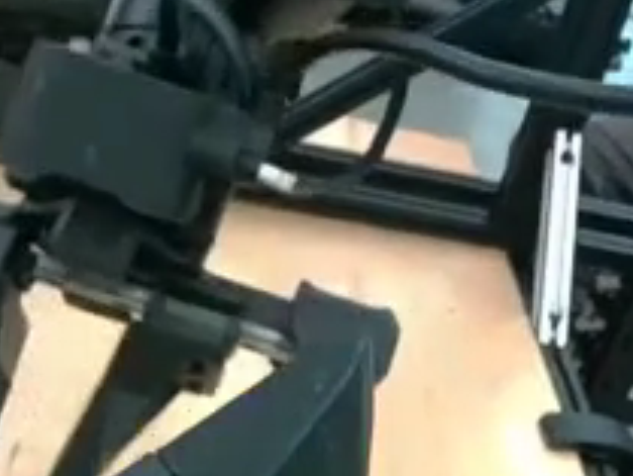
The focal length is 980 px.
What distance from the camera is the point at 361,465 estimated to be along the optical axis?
0.330 ft

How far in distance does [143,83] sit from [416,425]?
32.8 cm

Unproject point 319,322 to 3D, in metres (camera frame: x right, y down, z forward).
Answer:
(0.002, 0.025, 0.292)

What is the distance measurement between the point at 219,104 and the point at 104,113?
0.097ft

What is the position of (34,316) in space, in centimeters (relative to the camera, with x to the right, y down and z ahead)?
(-14.5, 4.1, 55.5)

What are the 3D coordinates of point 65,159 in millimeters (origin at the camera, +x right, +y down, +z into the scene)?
(-64, -21, 271)

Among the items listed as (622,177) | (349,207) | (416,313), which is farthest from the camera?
(622,177)

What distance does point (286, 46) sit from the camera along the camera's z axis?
291 millimetres

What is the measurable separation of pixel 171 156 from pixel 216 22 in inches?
1.55

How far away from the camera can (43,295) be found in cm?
57.0

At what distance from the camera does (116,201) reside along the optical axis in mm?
277

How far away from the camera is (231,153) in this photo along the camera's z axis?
10.58 inches

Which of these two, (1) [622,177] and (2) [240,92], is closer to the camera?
(2) [240,92]

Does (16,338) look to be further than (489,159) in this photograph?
No

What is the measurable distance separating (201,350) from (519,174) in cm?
46.1

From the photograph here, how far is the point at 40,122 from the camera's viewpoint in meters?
0.271

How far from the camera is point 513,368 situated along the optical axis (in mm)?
608

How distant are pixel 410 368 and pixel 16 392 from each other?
0.213 m

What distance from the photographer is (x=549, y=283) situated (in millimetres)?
656

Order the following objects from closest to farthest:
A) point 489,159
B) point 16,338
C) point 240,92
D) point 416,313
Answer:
point 240,92 < point 16,338 < point 416,313 < point 489,159

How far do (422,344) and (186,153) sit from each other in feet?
1.196

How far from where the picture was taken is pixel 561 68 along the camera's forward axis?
65.8 cm

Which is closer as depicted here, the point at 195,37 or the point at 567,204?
the point at 195,37
